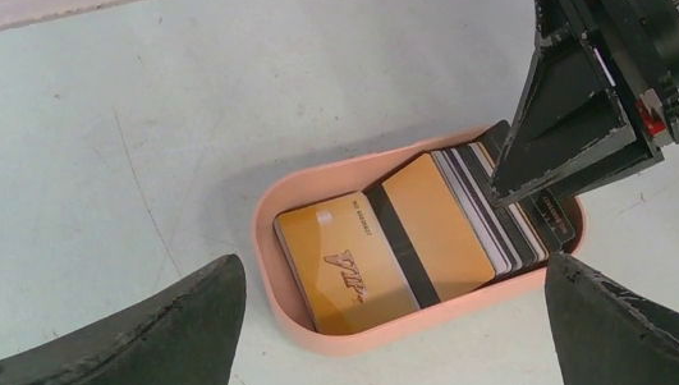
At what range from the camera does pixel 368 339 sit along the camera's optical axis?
291 mm

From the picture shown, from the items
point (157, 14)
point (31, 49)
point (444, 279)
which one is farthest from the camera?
point (157, 14)

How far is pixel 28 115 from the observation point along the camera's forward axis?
0.374 meters

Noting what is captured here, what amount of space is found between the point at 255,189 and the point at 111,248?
0.088 metres

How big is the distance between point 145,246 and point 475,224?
19.3 centimetres

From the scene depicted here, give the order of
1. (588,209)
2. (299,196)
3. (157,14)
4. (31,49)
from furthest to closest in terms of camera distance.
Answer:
(157,14) > (31,49) > (588,209) > (299,196)

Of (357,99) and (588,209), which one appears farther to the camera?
(357,99)

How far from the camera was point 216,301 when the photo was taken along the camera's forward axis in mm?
128

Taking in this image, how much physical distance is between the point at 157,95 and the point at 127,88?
0.83 inches

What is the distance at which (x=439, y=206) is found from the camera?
32.2cm

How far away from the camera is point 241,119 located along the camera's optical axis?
384 millimetres

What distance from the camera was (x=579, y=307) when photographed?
116 millimetres

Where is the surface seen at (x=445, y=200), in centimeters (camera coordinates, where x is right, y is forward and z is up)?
(6.4, 32.3, -0.5)

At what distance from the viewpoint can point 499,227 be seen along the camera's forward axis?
1.019 ft

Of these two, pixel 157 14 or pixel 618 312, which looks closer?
pixel 618 312

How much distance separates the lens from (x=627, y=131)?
9.21 inches

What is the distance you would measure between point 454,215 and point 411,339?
7.6 centimetres

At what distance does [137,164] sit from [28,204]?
6.3 cm

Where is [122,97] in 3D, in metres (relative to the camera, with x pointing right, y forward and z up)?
(-0.144, 0.386, 0.063)

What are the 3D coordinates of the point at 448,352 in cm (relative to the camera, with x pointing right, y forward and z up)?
(6.3, 31.0, -9.2)

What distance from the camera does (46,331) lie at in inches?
12.07

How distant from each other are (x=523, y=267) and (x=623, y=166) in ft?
0.251
